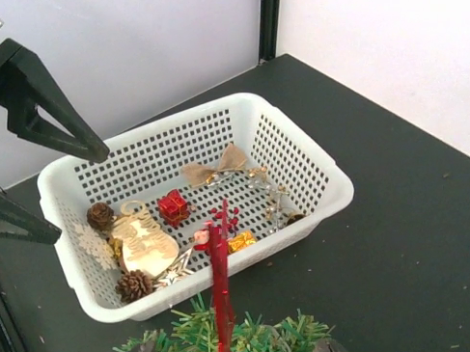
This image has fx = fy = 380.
Would you mind estimating how wide the red gift box is in centimeters? Tell me briefly.
Roughly 4.1 centimetres.
What's the depth of the basket seen at (140, 170) in this frame in centimeters? Answer in a sentence.
It's 57.3 centimetres away.
